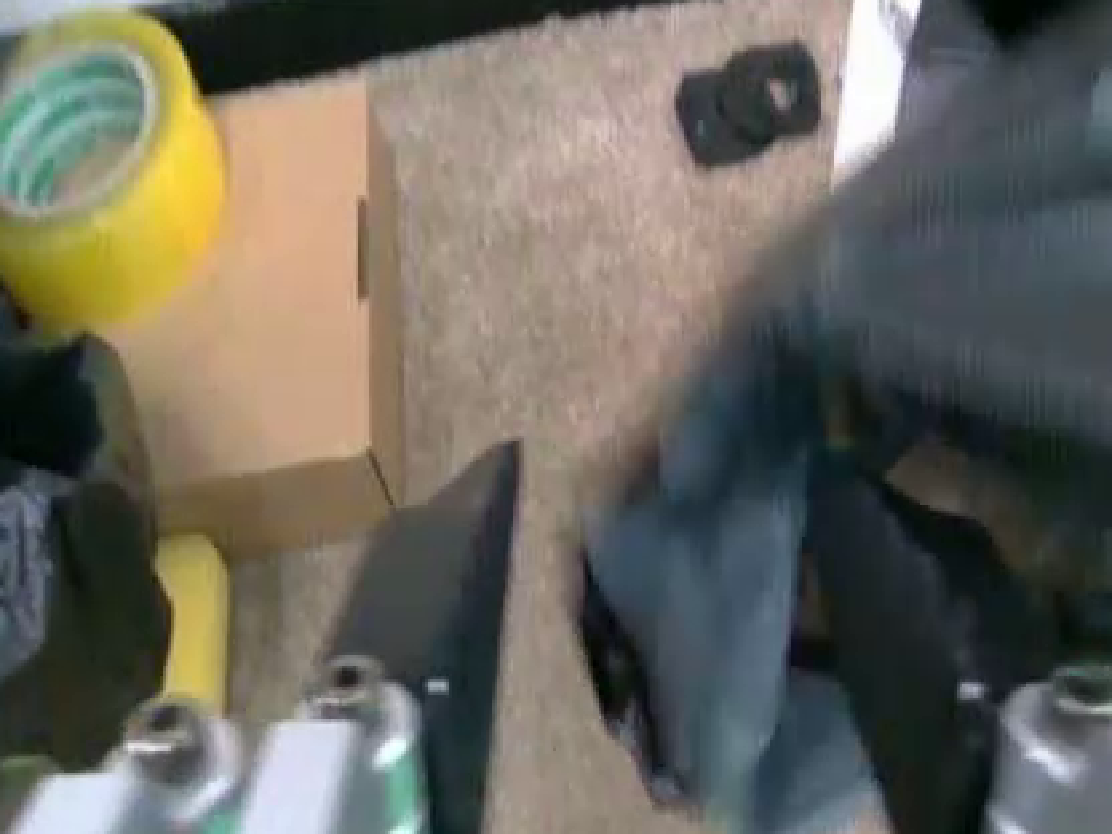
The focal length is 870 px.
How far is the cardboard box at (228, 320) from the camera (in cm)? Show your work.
Physical size ≈ 13.4 cm
Edges: (118, 326), (398, 313)
Size in pixels = √((398 − 118)² + (326 − 313)²) = 280 px
Distance from the camera = focal length × physical size / size in pixels = 870 × 13.4 / 280 = 41.6 cm
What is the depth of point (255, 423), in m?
0.394
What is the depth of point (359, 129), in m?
0.456
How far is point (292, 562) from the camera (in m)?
0.426
